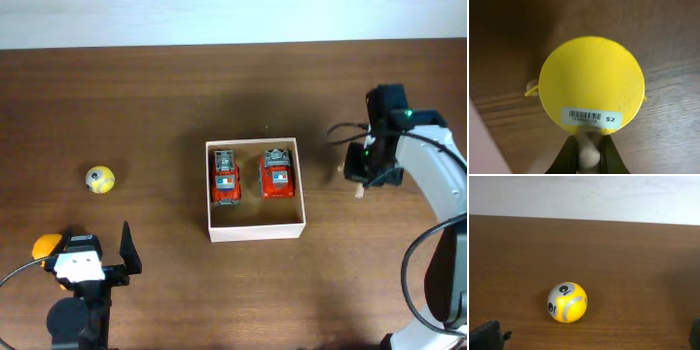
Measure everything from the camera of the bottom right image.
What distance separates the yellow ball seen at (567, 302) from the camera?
approximately 0.267 m
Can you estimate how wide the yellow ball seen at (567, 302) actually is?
approximately 0.057 m
